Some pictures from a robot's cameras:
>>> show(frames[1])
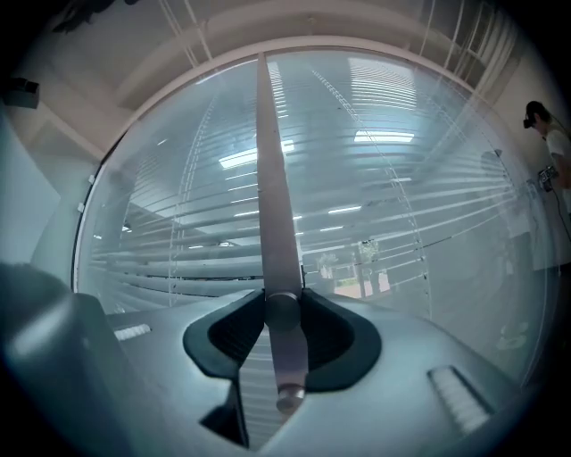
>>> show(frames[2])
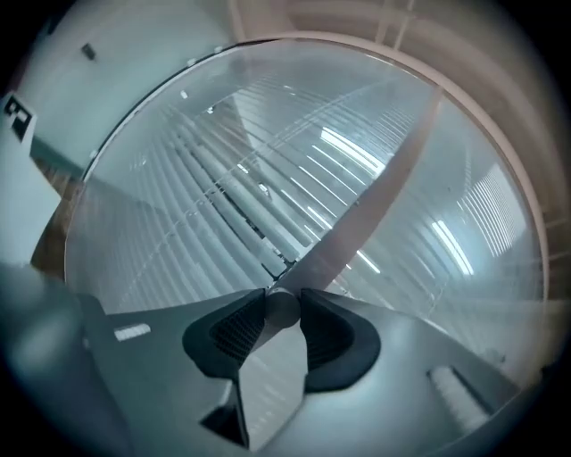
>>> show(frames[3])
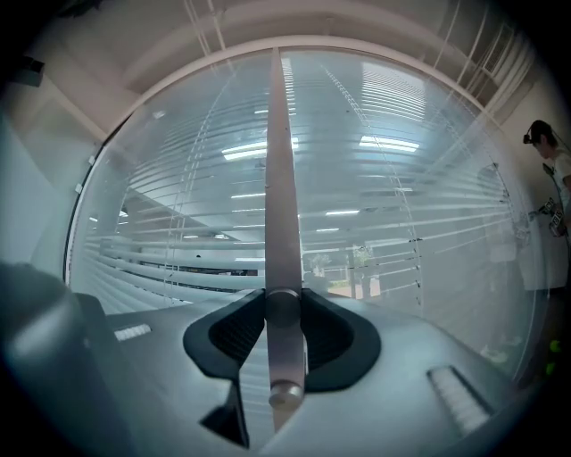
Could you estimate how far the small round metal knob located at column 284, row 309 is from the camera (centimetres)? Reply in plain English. About 10.5 cm from the camera.
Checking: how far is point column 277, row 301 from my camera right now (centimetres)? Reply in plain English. The camera is 10.6 cm from point column 277, row 301.
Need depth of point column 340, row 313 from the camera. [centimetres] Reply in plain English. Point column 340, row 313 sits about 6.5 cm away.
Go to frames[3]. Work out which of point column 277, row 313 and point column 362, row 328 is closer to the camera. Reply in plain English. It looks like point column 362, row 328 is nearer.
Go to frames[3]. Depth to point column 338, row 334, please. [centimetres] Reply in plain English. The depth is 5.8 cm.
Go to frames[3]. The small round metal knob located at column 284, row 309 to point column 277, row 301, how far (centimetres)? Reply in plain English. That's roughly 1.0 cm.
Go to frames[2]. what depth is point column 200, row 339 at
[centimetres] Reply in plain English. 3.9 cm or so.
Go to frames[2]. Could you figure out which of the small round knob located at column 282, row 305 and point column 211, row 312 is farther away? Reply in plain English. The small round knob located at column 282, row 305 is the farther one.
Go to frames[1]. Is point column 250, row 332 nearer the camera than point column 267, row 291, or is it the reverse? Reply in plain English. Point column 250, row 332.
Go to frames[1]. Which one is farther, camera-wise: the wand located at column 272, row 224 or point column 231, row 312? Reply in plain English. The wand located at column 272, row 224 is farther.
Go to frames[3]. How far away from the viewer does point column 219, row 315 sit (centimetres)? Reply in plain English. Maybe 6.0 cm.
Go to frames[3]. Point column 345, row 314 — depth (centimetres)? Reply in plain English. Looks like 6.2 cm.
